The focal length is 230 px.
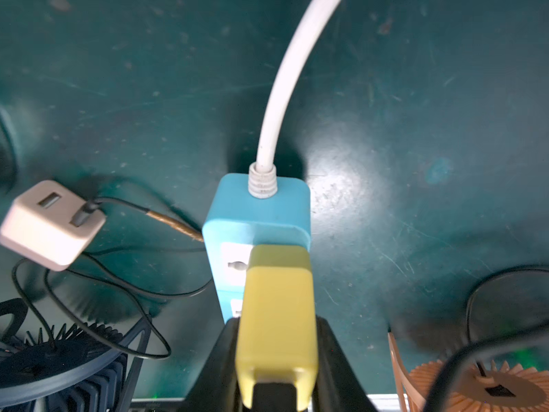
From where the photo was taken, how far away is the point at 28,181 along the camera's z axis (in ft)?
0.49

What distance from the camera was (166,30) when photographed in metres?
0.10

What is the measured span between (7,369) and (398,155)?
0.31 metres

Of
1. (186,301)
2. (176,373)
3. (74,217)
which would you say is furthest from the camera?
(176,373)

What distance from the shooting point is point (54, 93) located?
0.12 metres

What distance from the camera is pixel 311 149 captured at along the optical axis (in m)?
0.13

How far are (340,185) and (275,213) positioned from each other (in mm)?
51

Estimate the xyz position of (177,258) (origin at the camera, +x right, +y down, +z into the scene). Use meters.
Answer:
(-0.078, 0.039, 0.183)

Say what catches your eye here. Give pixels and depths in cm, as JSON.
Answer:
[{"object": "yellow plug", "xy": [277, 320], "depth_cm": 7.6}, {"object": "navy desk fan", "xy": [33, 368], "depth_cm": 17.9}]

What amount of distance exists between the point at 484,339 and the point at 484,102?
0.20 meters

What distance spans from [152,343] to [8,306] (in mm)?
144

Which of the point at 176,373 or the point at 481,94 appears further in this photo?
the point at 176,373

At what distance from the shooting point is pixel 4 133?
0.13 m

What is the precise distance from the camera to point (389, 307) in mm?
197

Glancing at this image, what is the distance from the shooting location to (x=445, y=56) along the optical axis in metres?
0.10

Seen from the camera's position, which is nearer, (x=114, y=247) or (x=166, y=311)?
(x=114, y=247)

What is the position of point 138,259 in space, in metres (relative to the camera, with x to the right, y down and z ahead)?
(-0.113, 0.041, 0.188)

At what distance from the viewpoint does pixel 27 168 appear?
14.5 centimetres
